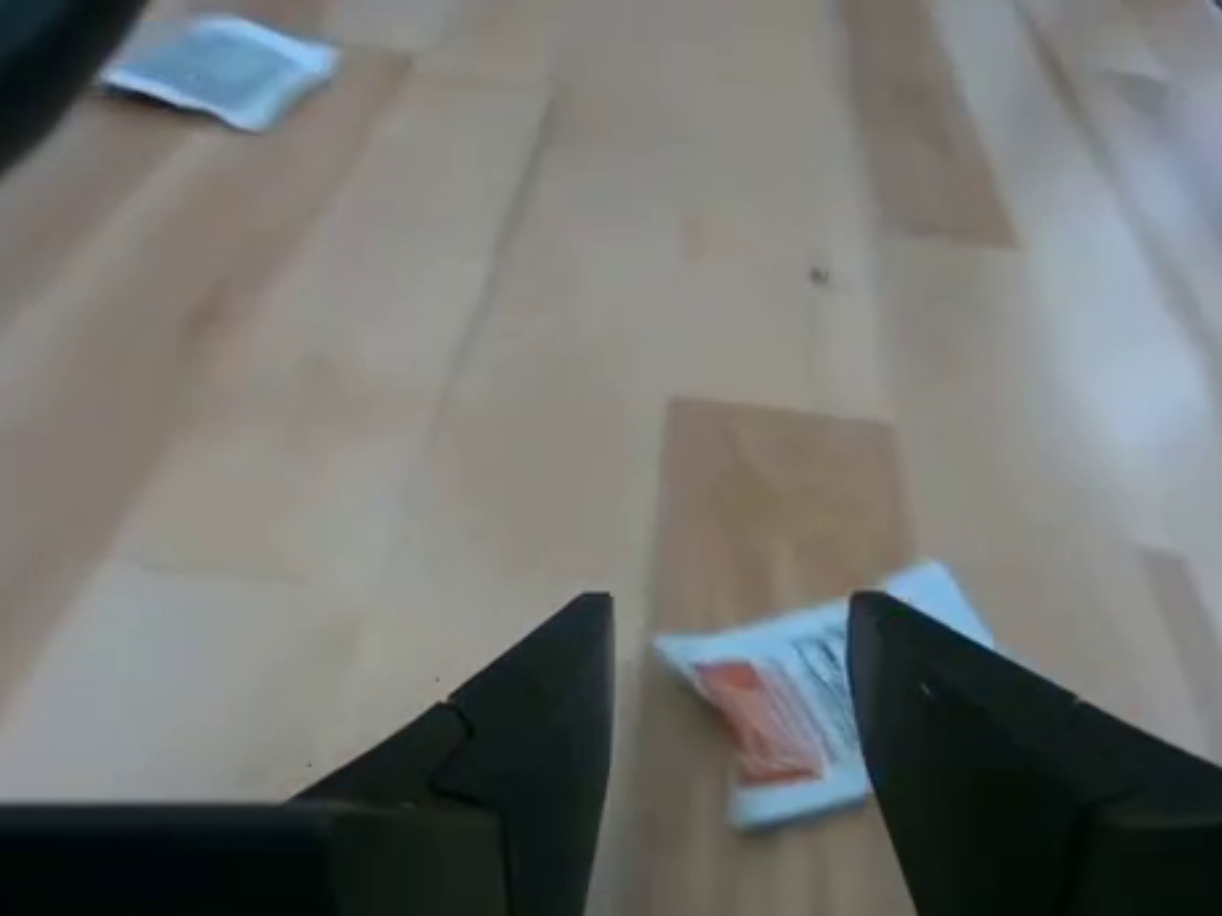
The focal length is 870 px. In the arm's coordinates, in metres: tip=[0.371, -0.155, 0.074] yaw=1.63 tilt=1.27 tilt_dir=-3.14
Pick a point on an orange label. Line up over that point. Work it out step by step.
Orange label: at (749, 690)
Spot straight below the gripper: (698, 759)
Offset right in the image ~ 0.008 m
Offset up in the image ~ 0.011 m
Image right, in the arm's axes = (cos(yaw), sin(yaw)) = (cos(1.63), sin(1.63)) = (-0.059, 0.998)
Image up, in the arm's axes = (-sin(yaw), cos(yaw)) = (-0.998, -0.059)
Move = offset right * image right + offset up * image up = 0.008 * (-0.059, 0.998) + 0.011 * (-0.998, -0.059) = (-0.011, 0.007) m
Goal = tip + move = (0.371, -0.155) + (-0.011, 0.007) = (0.360, -0.148) m
Length of the move = sqrt((-0.011)**2 + 0.007**2) = 0.013 m
Lined up to begin with (within 0.02 m)? 0.013 < 0.02, so yes
